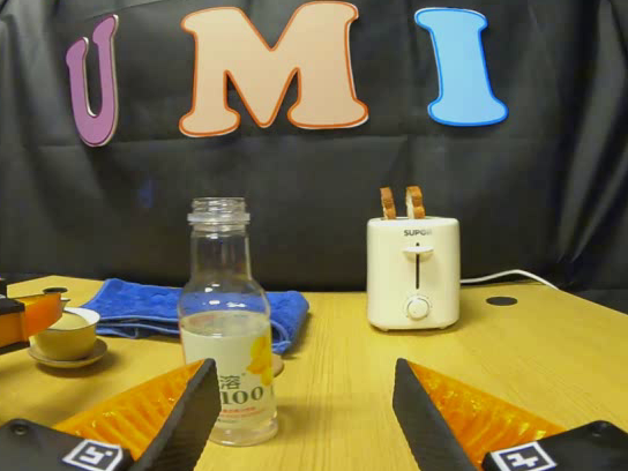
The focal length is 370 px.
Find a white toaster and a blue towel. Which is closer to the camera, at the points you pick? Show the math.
White toaster: pixel (410, 243), depth: about 44.4 cm
Blue towel: pixel (117, 300), depth: about 50.6 cm
Compare the depths: 44.4 < 50.6
Closer to the camera: white toaster
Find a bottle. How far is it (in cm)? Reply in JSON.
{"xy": [219, 304], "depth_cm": 21.3}
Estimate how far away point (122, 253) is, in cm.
73.2
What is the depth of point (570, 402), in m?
0.21
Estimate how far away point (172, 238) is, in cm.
71.9
